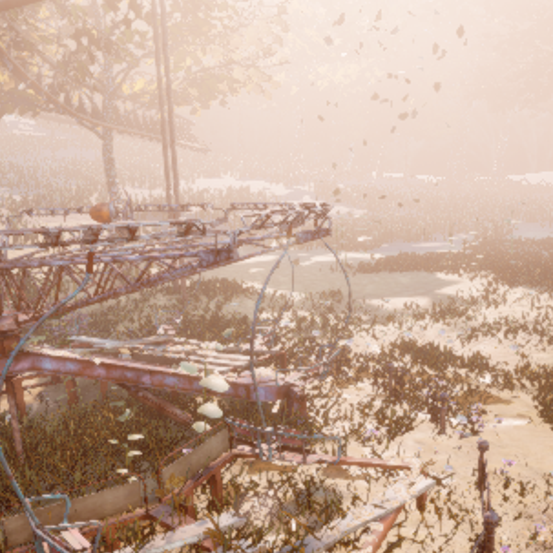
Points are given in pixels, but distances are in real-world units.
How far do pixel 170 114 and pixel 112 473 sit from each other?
12784 millimetres

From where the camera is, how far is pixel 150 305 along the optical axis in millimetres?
19382

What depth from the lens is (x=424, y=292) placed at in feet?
71.5

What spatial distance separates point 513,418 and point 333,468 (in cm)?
394

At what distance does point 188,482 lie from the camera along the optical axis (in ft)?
23.7

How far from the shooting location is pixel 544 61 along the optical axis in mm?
55846

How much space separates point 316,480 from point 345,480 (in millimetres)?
440

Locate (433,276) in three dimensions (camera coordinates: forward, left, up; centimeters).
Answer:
(2405, -637, -15)

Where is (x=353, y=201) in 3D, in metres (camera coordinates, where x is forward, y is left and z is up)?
(49.97, -6.34, 5.86)

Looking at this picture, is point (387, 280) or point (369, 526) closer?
point (369, 526)

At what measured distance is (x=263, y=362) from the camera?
14.0 metres

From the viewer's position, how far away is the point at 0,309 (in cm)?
868

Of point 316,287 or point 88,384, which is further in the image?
point 316,287

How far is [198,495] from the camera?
7.99 m

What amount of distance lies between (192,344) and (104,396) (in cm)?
268

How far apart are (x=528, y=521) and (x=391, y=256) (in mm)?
22332

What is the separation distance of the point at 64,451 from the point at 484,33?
56.6 m

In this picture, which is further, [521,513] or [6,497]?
[6,497]

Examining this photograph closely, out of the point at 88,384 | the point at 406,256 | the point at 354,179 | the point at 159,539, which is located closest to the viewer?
the point at 159,539

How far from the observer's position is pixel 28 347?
29.6 ft

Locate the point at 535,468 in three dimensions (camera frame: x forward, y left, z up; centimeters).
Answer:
(868, -398, -297)

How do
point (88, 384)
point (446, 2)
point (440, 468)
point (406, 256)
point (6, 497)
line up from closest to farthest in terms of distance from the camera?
point (6, 497)
point (440, 468)
point (88, 384)
point (406, 256)
point (446, 2)

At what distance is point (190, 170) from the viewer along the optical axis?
64979mm
